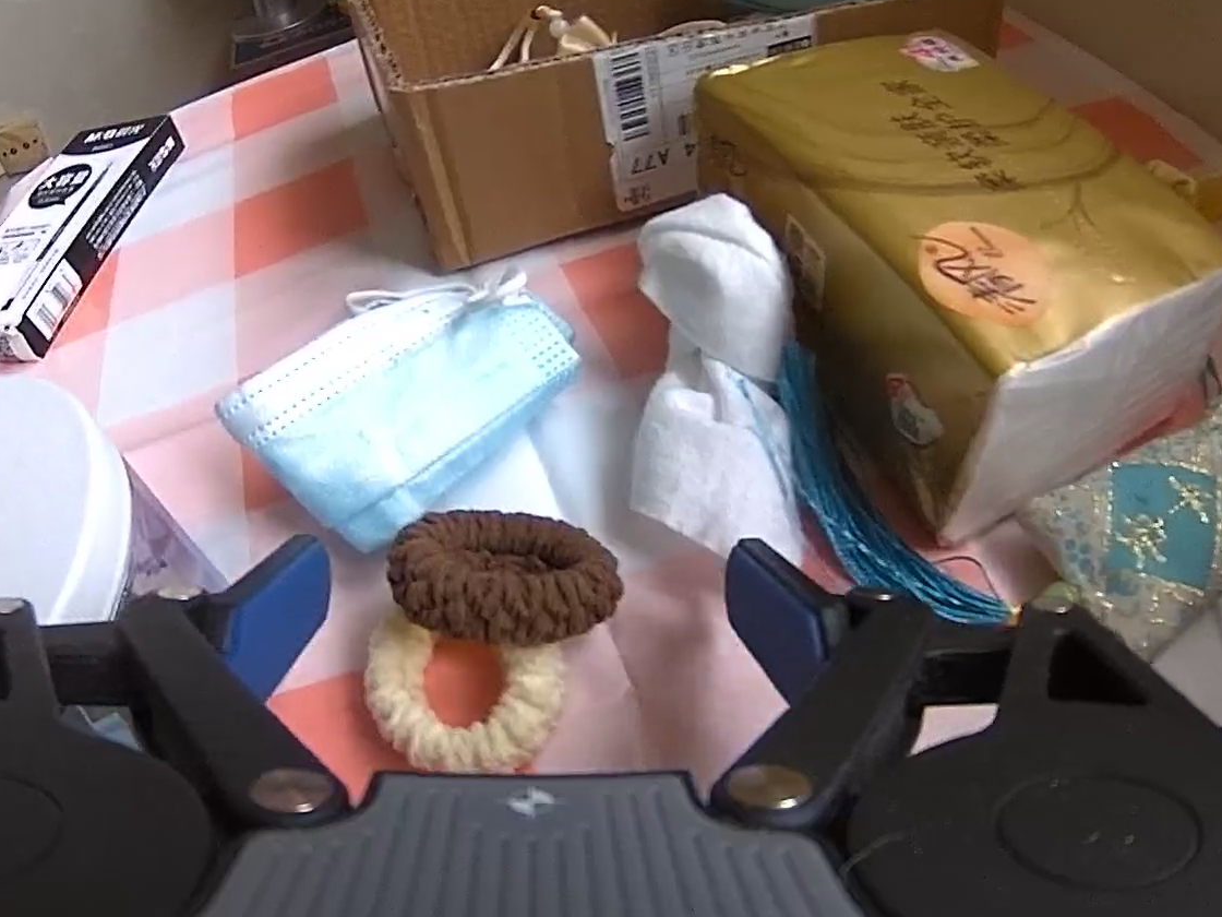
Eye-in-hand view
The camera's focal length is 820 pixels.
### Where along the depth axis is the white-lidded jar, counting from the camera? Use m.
0.137 m

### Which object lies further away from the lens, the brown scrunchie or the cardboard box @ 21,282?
the cardboard box

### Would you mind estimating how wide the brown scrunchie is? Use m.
0.047 m

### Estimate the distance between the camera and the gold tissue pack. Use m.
0.140 m

